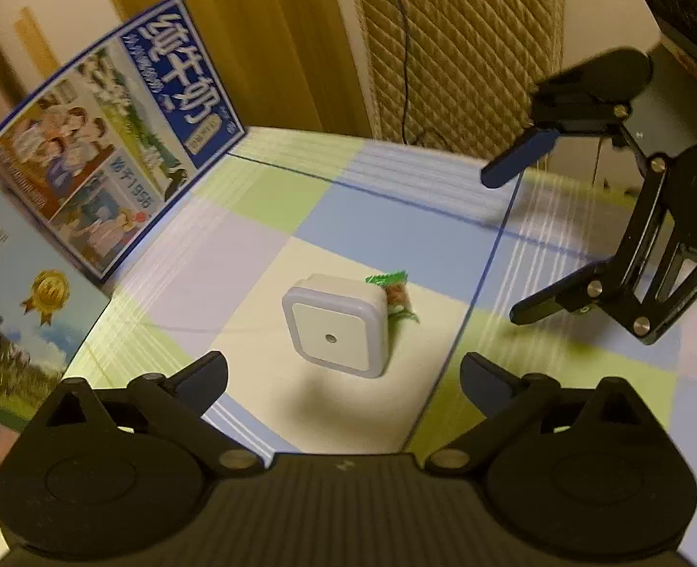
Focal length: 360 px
The surface at (82, 151) and the surface at (506, 94) sit about seventy-three centimetres from each other.
The surface at (138, 51) and the surface at (345, 361) sit about thirty-nine centimetres from each other.
The surface at (339, 100) and the surface at (271, 377) sit about seventy-six centimetres from each other.
From the lens, the surface at (138, 51) is about twenty-nine centimetres away.
In this photo, of the surface at (506, 94) and the surface at (82, 151), the more distant one is the surface at (506, 94).
